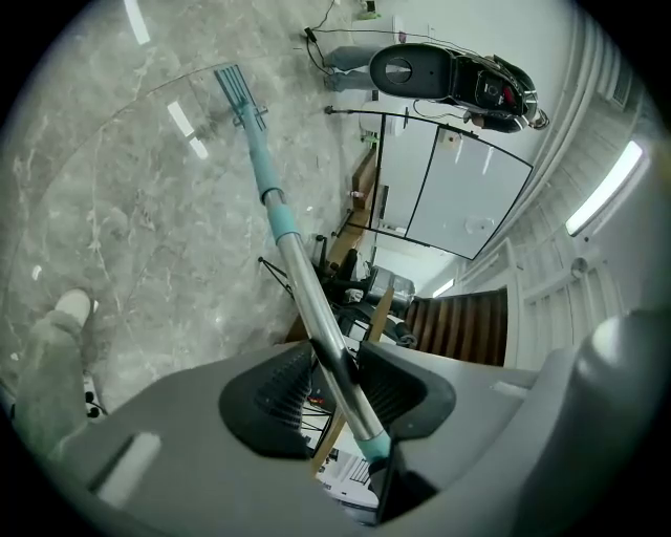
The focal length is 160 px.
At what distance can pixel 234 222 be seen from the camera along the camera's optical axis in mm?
646

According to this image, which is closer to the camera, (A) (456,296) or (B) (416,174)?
(B) (416,174)

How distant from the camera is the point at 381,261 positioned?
4802 millimetres

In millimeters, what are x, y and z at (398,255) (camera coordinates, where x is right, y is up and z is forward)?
(1829, 351, 4283)

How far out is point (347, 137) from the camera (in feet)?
4.566

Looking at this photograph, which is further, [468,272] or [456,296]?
[468,272]

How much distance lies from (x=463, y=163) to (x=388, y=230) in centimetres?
287.1

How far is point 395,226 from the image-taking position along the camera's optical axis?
3.657 metres

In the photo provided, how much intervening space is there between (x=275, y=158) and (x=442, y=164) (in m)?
1.318

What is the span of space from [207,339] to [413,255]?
4.470m

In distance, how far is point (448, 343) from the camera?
2335 mm

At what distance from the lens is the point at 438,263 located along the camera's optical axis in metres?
3.845

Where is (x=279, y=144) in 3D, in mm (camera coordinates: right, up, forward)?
(-295, 665, 698)

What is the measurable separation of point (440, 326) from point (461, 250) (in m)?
1.890

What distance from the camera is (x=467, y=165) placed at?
946 mm

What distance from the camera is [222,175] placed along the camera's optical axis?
50.5 cm

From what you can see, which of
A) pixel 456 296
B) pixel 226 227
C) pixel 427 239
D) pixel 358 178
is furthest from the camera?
pixel 456 296

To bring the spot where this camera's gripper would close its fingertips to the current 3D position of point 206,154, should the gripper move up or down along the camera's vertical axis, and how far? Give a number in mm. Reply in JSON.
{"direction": "up", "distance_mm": 464}

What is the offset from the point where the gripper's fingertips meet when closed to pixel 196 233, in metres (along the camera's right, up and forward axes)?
(-0.540, 0.187, 0.381)

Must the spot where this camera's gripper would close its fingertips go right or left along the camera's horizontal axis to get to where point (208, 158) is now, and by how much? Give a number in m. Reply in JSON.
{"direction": "left", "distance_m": 0.472}

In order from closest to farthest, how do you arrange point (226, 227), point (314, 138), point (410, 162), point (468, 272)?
point (226, 227)
point (314, 138)
point (410, 162)
point (468, 272)

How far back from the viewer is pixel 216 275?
63.3 centimetres

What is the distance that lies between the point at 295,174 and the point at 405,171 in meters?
2.358

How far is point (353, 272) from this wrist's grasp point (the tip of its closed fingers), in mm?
1094

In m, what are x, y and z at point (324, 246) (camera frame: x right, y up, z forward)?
(-0.095, 0.201, 1.516)

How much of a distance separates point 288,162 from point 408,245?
376.0 cm
